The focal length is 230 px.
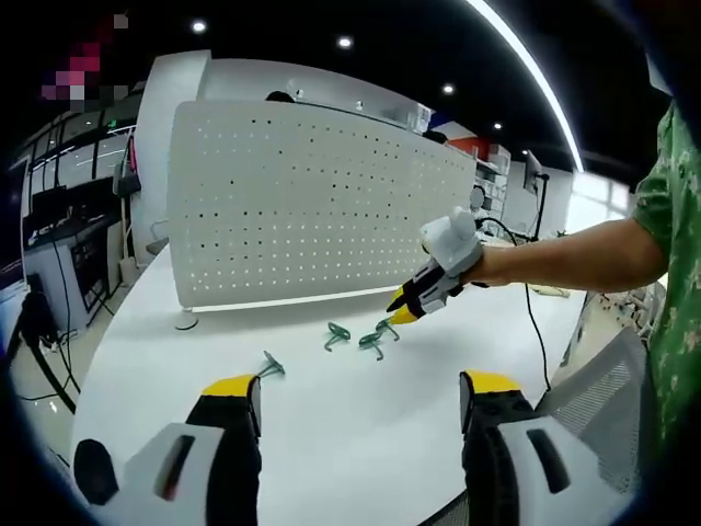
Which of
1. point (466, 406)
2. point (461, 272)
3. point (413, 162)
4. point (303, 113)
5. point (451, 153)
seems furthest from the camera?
point (451, 153)

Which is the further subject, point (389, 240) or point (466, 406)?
point (389, 240)

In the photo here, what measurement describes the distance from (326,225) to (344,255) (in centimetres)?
7.6

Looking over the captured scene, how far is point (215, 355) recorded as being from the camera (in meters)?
0.272

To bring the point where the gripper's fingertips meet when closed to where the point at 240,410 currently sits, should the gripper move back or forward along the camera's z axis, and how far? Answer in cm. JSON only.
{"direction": "back", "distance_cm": 5.5}

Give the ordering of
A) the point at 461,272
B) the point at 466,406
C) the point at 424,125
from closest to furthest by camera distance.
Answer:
the point at 466,406 < the point at 461,272 < the point at 424,125

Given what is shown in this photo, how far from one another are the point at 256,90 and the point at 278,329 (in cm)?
286.2

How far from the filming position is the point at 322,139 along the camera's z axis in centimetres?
35.5

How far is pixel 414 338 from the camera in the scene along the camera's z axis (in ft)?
1.270

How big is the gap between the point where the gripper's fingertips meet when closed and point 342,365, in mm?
203

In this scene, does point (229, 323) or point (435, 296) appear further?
point (229, 323)

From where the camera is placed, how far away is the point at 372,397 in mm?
258

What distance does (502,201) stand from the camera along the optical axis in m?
3.900

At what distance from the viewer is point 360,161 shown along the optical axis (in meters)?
0.404

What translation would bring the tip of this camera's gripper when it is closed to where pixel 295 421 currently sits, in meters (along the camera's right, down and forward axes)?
(-0.065, 0.118, 0.084)

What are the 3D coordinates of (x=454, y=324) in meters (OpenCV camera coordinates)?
(0.201, 0.116, 0.438)

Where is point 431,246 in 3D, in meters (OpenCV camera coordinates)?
(0.096, -0.029, 0.288)

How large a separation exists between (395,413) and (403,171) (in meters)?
0.441

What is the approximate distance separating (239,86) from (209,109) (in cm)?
266.1

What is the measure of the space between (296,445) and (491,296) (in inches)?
24.62

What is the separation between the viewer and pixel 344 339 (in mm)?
364

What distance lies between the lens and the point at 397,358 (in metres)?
0.333

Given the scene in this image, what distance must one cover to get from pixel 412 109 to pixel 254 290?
3.085m

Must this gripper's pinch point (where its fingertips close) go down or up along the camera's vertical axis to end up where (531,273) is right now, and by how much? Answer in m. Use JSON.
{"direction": "up", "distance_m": 0.044}

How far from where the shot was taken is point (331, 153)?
37.2 centimetres

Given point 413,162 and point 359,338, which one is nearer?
point 359,338

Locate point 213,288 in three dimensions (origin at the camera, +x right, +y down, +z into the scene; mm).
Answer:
(-257, 37, 358)
